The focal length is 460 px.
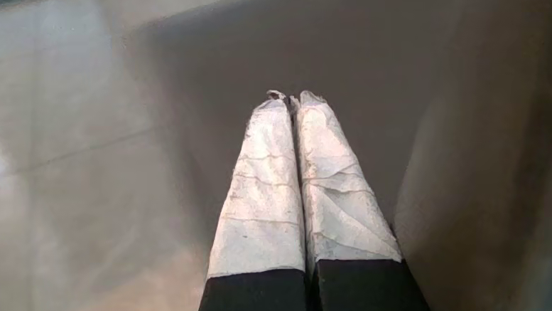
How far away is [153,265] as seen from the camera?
0.92 metres

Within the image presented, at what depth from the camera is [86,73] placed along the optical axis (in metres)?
1.43

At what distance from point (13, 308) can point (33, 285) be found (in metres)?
0.05

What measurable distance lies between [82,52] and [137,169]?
0.65m

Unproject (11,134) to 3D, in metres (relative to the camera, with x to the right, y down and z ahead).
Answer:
(-0.731, -0.057, 1.236)

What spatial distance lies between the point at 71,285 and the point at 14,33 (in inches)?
46.97

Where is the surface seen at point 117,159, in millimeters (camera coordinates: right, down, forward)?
(-397, 10, 1139)

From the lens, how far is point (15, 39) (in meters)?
1.62

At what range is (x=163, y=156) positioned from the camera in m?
1.14

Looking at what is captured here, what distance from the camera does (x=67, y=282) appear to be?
90.0 centimetres

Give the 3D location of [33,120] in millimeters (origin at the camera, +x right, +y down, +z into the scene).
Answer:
(-690, -99, 1276)

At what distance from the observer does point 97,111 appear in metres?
1.28

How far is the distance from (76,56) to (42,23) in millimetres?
344

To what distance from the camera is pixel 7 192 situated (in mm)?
1083

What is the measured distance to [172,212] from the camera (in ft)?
3.31

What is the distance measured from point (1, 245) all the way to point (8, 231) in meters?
0.04

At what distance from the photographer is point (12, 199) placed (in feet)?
3.49
